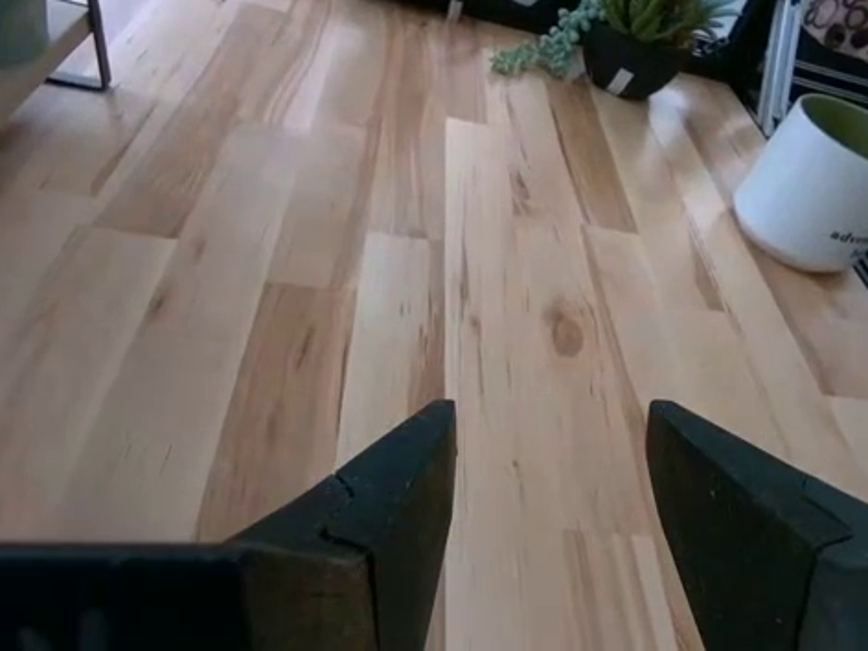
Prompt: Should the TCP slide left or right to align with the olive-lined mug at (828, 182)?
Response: Right.

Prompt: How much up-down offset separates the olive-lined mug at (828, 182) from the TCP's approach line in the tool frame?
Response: 0.5 inches up.

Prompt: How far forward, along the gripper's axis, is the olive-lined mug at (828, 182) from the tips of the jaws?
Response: 11.4 inches.

